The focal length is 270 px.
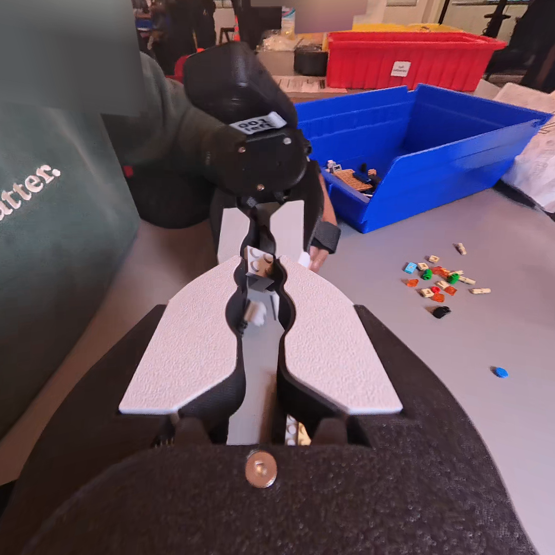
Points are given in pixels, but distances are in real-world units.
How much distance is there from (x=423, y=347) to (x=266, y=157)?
21.0 cm

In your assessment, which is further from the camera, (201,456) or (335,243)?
(335,243)

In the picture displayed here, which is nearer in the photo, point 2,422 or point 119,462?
point 119,462

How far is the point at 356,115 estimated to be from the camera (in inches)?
18.33

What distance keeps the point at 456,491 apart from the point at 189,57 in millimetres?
209

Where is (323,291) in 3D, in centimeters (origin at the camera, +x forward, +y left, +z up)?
(10.3, -1.7, -0.5)

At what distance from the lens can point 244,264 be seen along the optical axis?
0.404 ft

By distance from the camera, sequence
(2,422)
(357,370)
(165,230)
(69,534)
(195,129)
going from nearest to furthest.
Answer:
1. (69,534)
2. (357,370)
3. (2,422)
4. (165,230)
5. (195,129)

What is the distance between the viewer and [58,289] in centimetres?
21.0

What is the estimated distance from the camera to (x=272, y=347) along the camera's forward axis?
0.24m

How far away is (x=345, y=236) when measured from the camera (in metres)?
0.35

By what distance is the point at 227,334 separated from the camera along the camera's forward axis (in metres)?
0.08

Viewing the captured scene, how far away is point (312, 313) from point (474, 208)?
425mm

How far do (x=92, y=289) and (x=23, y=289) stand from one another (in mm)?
62

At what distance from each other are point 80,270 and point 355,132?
464mm

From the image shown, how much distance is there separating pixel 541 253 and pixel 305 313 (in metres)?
0.39

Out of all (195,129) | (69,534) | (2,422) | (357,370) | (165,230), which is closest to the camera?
(69,534)

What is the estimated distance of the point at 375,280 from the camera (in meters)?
0.30

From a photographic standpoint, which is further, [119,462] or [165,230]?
[165,230]

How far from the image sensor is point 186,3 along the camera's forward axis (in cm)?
314.2

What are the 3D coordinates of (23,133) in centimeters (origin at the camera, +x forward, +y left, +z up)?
(19.2, 18.8, 10.6)

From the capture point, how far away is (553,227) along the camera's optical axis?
37.8 cm

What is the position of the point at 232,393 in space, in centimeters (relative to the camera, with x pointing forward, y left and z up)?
(7.1, 1.2, -3.0)
